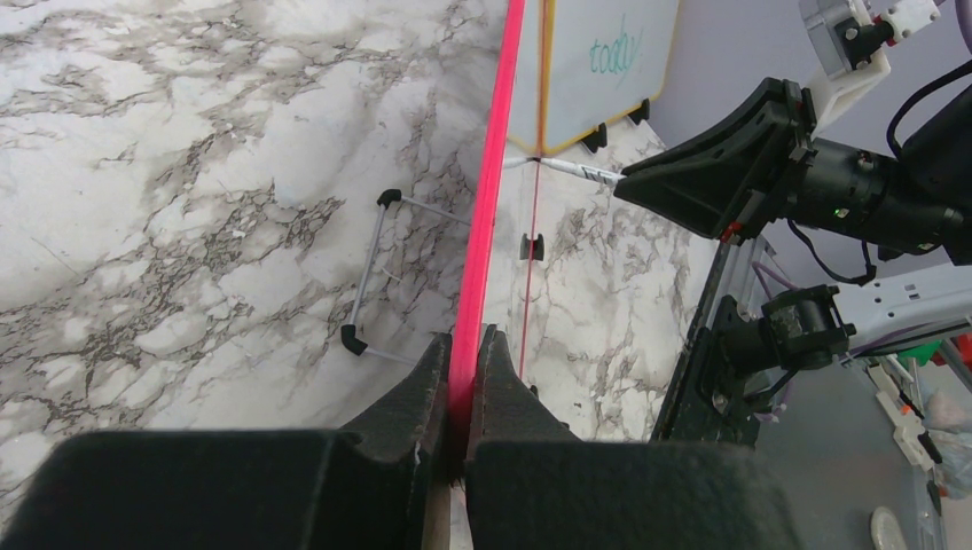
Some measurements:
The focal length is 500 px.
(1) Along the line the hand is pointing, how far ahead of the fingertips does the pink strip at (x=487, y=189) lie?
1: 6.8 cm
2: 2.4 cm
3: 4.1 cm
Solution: 2: 2.4 cm
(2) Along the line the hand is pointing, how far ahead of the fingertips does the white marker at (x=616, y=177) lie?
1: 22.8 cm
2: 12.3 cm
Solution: 1: 22.8 cm
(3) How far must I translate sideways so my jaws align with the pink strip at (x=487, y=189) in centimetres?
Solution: Right 0.7 cm.
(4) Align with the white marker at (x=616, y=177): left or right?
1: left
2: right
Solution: 2: right
